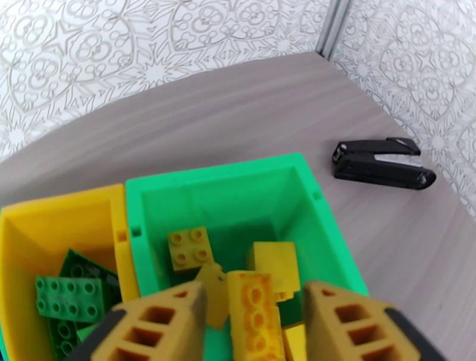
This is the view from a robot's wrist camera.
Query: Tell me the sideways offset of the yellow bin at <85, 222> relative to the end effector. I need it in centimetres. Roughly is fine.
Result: Compared with the fingertips, the yellow bin at <85, 222> sits off to the side by 12 centimetres to the left.
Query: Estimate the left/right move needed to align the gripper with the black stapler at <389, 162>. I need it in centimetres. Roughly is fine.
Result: The left/right displacement of the black stapler at <389, 162> relative to the tool tip is 16 centimetres to the right.
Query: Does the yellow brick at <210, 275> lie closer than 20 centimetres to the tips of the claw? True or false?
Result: true
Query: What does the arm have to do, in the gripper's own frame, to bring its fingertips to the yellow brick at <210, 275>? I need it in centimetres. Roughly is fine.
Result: Measured from the fingertips in the gripper's frame, the yellow brick at <210, 275> lies 3 centimetres to the left, 5 centimetres down and 5 centimetres forward.
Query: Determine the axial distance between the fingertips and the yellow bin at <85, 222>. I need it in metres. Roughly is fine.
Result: Counting only the direction the gripper points, the yellow bin at <85, 222> is ahead of the jaw tips by 0.05 metres.
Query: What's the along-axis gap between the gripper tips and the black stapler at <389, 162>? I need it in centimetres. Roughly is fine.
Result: The along-axis distance from the fingertips to the black stapler at <389, 162> works out to 17 centimetres.
